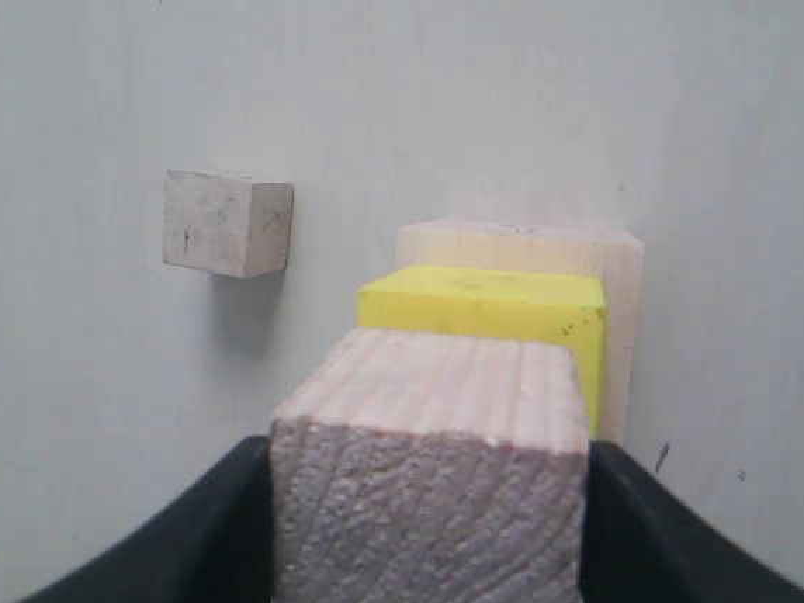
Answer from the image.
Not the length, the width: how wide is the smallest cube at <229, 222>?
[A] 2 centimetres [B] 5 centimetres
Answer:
B
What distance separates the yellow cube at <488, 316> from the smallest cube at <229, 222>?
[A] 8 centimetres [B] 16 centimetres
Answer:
B
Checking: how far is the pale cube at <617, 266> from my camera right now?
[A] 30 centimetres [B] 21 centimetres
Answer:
B
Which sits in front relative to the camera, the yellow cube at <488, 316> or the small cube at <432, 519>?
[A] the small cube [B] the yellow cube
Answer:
A
